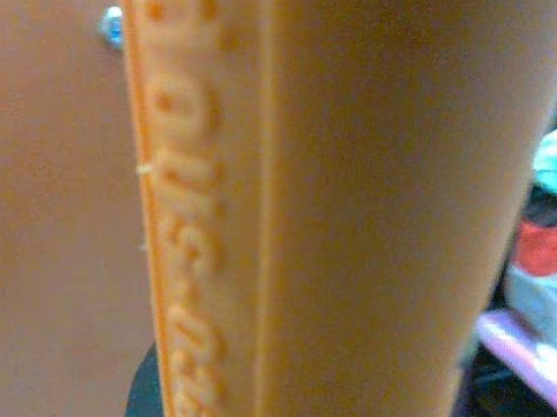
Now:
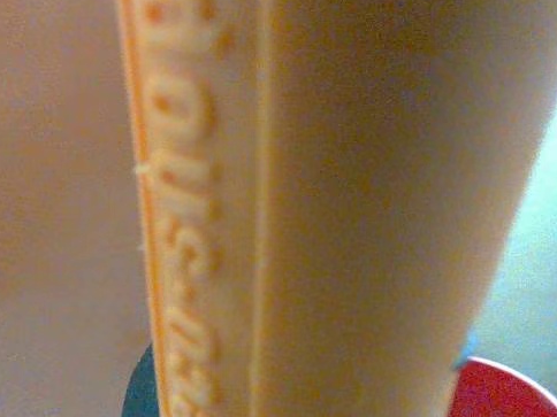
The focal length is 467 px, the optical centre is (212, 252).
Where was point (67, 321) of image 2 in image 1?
[11, 315]
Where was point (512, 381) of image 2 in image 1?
hidden
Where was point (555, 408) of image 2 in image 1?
hidden
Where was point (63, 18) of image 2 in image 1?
out of view
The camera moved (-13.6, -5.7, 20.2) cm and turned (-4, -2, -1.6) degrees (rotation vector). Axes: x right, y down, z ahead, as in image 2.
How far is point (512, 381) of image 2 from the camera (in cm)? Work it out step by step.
Same point in image 1: hidden, so can't triangulate
Estimated depth ≈ 74.3 cm
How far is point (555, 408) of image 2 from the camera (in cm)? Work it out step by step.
Same point in image 1: hidden, so can't triangulate
Estimated depth ≈ 68.6 cm
